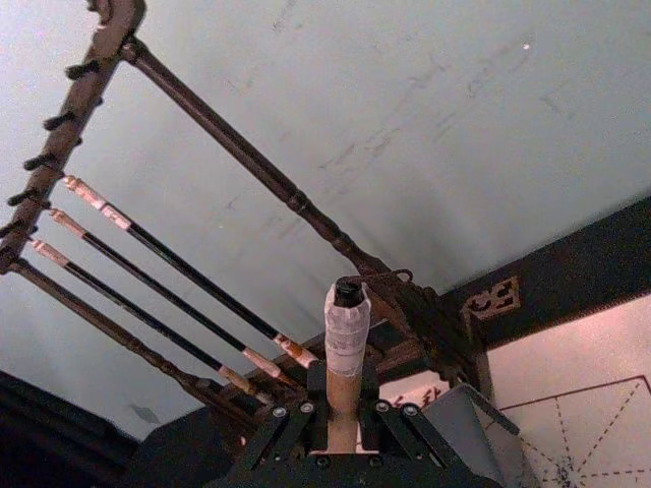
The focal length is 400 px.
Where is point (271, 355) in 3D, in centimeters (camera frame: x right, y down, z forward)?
(-7.4, 15.7, 56.5)

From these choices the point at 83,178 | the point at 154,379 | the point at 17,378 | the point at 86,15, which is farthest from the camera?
the point at 17,378

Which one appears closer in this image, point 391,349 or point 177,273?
point 391,349

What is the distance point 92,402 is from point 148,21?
2.705 ft

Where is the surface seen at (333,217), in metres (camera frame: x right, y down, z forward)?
(0.010, -0.027, 0.394)

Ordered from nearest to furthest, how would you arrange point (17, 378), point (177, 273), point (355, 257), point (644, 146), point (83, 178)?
1. point (355, 257)
2. point (644, 146)
3. point (83, 178)
4. point (177, 273)
5. point (17, 378)

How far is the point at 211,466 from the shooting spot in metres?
0.560

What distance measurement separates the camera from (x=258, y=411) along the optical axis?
41.8 cm

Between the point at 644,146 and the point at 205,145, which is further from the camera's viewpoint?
the point at 205,145

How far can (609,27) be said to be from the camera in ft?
0.826

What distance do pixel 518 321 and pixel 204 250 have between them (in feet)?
1.092

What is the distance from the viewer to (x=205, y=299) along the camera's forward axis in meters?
0.525

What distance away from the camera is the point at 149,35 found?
1.034 ft

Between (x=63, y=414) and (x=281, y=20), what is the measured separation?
0.948 m

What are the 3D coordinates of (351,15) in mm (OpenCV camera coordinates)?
(20, -160, 277)

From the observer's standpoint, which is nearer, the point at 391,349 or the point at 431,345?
the point at 431,345

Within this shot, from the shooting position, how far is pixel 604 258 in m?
0.300

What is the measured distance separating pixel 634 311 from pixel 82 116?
367 mm

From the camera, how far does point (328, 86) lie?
31.3 centimetres

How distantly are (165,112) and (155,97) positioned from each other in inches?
0.58

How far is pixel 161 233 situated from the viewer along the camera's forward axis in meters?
0.462

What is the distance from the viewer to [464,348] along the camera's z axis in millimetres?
304

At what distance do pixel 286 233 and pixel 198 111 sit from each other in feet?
0.688
